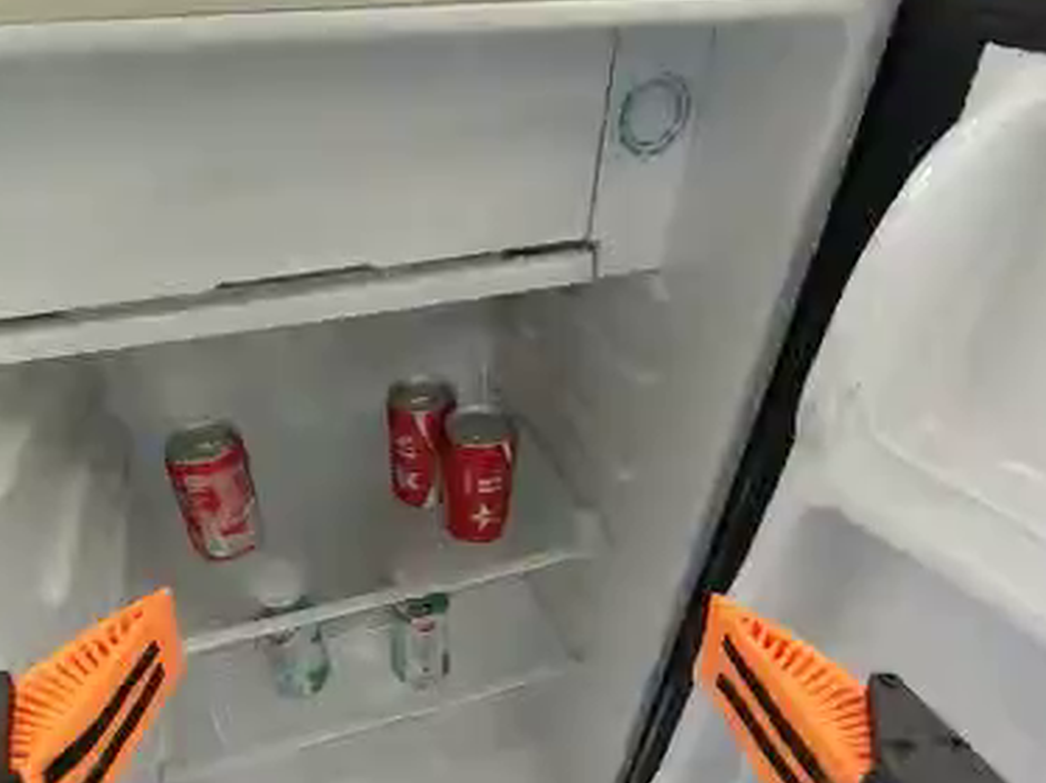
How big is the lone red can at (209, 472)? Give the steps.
True span ≈ 10.9 cm
Edges: (194, 425), (238, 555)
Apparent span = √((238 − 194)² + (555 − 425)²) = 137 px
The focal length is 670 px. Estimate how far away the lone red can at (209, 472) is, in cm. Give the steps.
Depth = focal length × true span ÷ apparent span = 670 × 10.9 ÷ 137 = 53.3 cm
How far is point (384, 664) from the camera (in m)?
0.661
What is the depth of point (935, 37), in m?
0.235
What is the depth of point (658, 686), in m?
0.542
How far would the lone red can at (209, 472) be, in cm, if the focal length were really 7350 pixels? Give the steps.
Depth = focal length × true span ÷ apparent span = 7350 × 10.9 ÷ 137 = 584.8 cm
